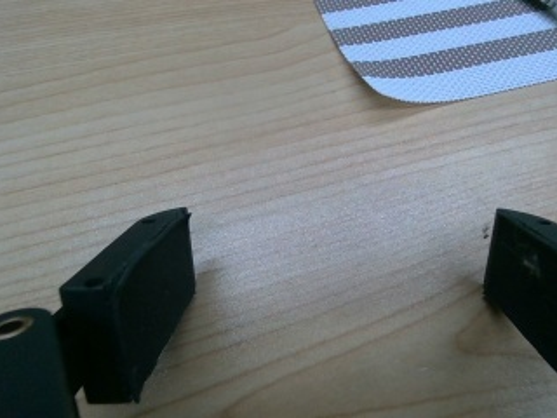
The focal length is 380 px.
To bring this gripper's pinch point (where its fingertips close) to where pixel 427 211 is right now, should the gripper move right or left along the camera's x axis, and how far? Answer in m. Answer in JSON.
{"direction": "right", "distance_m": 0.028}

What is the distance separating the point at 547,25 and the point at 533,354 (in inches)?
5.30

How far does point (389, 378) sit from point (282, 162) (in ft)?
0.229

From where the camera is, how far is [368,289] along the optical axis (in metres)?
0.101

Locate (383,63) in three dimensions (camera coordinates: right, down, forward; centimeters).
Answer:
(4.0, -5.5, 14.0)

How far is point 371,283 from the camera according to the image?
10.2 centimetres

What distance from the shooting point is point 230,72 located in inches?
5.63

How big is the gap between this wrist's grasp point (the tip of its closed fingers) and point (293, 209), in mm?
15

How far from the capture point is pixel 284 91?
137mm

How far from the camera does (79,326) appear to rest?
0.209 ft

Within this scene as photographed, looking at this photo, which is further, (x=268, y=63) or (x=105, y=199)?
(x=268, y=63)

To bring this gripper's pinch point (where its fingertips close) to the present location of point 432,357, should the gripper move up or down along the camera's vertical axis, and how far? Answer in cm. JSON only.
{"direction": "down", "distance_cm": 3.0}

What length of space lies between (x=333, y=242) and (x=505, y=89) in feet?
0.292

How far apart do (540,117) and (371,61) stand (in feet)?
0.207

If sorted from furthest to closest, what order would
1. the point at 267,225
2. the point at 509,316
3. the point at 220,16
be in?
the point at 220,16, the point at 267,225, the point at 509,316

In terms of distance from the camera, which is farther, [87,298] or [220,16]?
[220,16]

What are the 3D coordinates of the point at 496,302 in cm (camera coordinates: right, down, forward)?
(5.8, 2.5, 9.5)

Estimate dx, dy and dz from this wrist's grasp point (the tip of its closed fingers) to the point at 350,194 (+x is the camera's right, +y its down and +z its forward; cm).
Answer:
(0.5, -1.2, 0.3)

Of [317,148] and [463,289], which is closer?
[463,289]

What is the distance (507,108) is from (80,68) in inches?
6.23

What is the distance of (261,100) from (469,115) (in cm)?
7.3

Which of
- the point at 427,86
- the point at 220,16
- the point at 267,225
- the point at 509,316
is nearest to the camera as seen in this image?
the point at 509,316

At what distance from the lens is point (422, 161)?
12.0 centimetres

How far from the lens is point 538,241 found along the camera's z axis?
71mm

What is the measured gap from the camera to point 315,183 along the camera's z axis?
11.8 cm

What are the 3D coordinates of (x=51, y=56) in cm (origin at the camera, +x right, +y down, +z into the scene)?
(-8.8, -5.9, 15.2)

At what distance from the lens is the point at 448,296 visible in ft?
0.325
